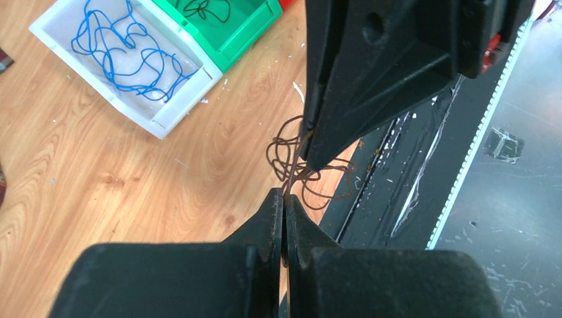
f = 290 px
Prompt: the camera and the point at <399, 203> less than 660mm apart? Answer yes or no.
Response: yes

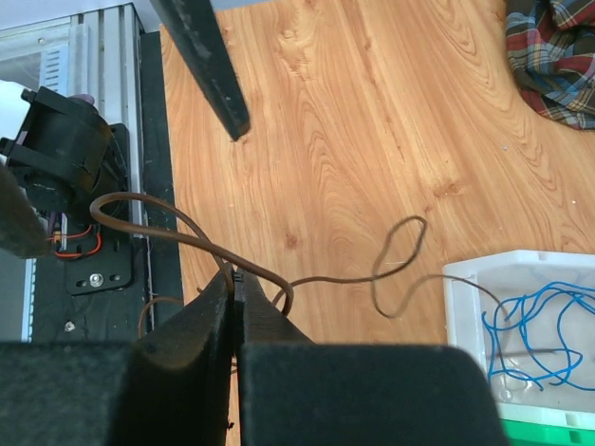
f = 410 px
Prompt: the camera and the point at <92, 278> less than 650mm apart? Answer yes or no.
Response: yes

